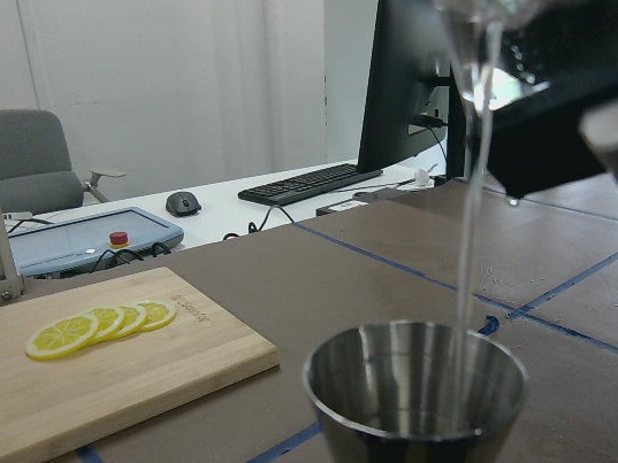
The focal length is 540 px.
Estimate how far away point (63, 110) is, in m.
2.260
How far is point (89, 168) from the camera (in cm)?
239.9
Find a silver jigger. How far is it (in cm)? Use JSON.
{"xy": [414, 452], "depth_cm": 15.2}
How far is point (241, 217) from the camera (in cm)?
118.9
